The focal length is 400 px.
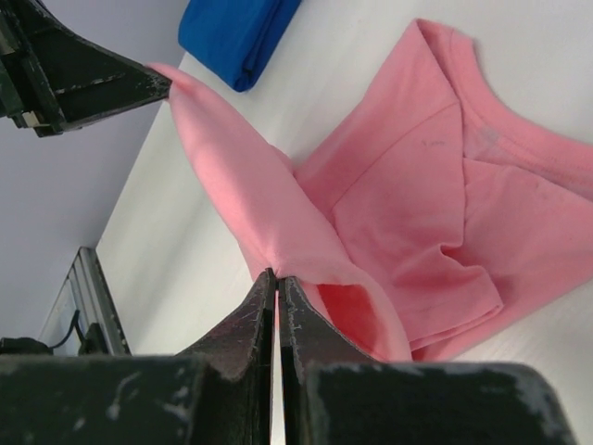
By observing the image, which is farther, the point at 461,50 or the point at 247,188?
the point at 461,50

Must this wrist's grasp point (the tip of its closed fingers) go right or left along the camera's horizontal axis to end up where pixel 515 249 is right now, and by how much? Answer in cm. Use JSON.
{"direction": "right", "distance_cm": 13.9}

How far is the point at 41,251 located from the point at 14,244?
4.7 cm

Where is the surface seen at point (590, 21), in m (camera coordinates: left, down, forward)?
(-0.179, -0.122, 0.244)

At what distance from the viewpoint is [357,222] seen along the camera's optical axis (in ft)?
1.083

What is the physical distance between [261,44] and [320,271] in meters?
0.390

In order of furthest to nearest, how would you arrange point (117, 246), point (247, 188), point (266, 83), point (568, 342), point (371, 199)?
1. point (117, 246)
2. point (266, 83)
3. point (371, 199)
4. point (568, 342)
5. point (247, 188)

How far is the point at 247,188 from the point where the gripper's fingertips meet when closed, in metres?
0.050

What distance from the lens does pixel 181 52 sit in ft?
2.355

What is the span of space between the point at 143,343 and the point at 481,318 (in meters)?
0.441

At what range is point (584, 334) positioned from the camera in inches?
8.26

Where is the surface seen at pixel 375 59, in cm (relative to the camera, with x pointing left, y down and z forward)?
(-7.1, -14.6, 36.1)

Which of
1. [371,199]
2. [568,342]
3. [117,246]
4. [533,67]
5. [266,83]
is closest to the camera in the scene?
[568,342]

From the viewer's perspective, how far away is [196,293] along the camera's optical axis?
469mm

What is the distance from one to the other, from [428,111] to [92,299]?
629 millimetres

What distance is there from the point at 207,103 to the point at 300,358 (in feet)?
0.740

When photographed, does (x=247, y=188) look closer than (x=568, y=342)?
Yes

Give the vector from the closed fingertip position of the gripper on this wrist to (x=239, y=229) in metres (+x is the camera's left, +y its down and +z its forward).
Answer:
(0.017, -0.019, 0.020)

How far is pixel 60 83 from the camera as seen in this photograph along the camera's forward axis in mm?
270

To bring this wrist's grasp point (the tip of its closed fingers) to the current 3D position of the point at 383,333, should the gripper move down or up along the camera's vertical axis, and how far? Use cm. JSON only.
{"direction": "down", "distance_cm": 3.0}

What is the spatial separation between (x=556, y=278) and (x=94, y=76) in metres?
0.321

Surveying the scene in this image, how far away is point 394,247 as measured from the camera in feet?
0.986

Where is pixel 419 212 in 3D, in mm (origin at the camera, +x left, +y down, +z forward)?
(-89, -7, 292)

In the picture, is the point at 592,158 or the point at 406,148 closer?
the point at 592,158

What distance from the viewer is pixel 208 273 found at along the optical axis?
461 millimetres

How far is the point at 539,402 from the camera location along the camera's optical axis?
3.3cm

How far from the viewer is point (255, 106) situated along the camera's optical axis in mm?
478
